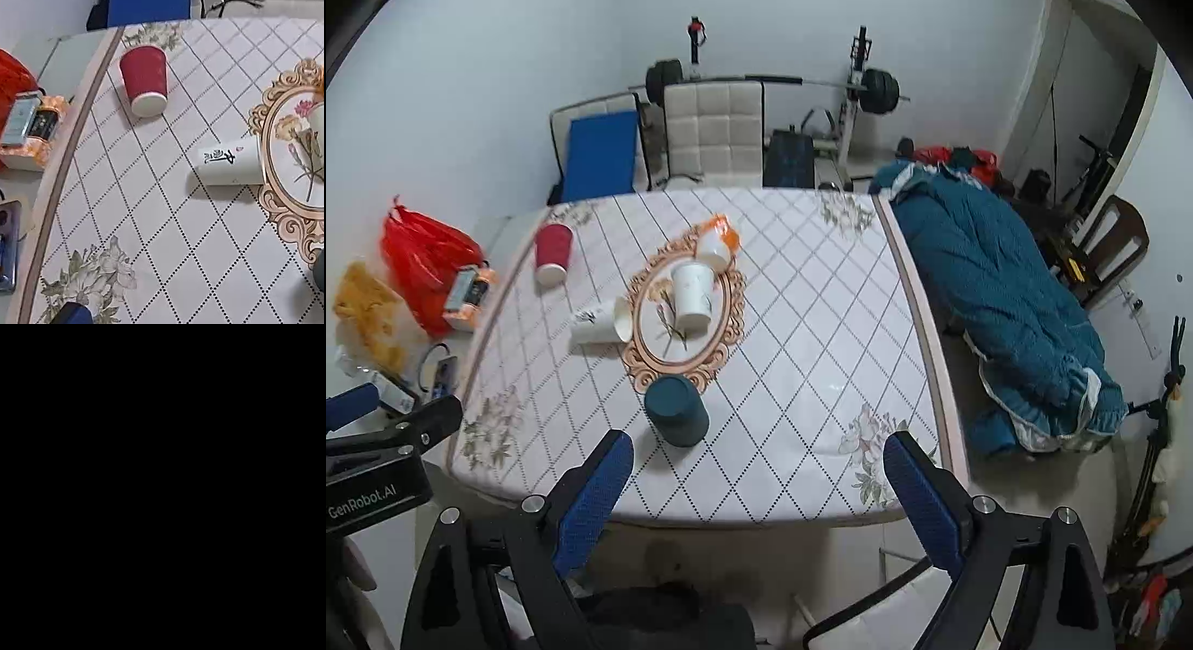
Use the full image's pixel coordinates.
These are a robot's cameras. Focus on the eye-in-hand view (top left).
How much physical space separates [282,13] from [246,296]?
3.665 feet

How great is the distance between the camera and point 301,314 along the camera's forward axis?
1.269ft

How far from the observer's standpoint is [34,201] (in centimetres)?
58.7

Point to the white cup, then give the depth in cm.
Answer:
(227,165), 46.7 cm

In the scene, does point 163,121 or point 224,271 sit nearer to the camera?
point 224,271

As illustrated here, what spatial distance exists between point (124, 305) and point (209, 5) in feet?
4.14

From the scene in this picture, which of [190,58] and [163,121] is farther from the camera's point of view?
[190,58]

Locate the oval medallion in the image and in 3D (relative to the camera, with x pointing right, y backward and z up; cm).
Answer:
[315,161], at (22.8, -49.9, 0.4)

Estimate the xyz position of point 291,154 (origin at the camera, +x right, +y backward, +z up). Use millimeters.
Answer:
(196, -516, 14)

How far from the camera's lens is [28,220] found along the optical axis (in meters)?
0.57

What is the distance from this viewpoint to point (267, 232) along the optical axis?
18.03 inches

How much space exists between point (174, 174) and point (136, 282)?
172 millimetres

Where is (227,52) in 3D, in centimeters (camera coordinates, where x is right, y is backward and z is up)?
(12.3, -67.2, 21.7)

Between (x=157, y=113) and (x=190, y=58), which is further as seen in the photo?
(x=190, y=58)

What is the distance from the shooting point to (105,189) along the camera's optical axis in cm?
56.3

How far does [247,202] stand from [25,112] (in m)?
0.42

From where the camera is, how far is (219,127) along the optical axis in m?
0.57

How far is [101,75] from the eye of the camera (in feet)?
2.37

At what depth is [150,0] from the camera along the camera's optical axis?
115.3cm
